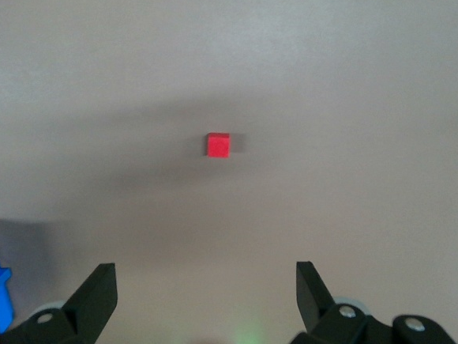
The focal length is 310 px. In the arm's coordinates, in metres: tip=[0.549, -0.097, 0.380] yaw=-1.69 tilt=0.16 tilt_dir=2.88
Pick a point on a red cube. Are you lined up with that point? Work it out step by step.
Red cube: pixel (219, 141)
Where the gripper would land: (223, 130)
Error right in the image ≈ -0.006 m
Error up in the image ≈ -0.014 m
Image right, in the arm's axes = (cos(yaw), sin(yaw)) = (cos(-1.69), sin(-1.69)) = (-0.119, -0.993)
Image up, in the arm's axes = (-sin(yaw), cos(yaw)) = (0.993, -0.119)
Move = error right · image right + error up · image up = -0.006 · (-0.119, -0.993) + (-0.014) · (0.993, -0.119) = (-0.013, 0.008) m
Goal = tip + move = (0.549, -0.097) + (-0.013, 0.008) = (0.536, -0.089) m
Length of the move = √((-0.013)² + 0.008²) = 0.015 m
Lined up (within 0.02 m)? 0.015 < 0.02, so yes
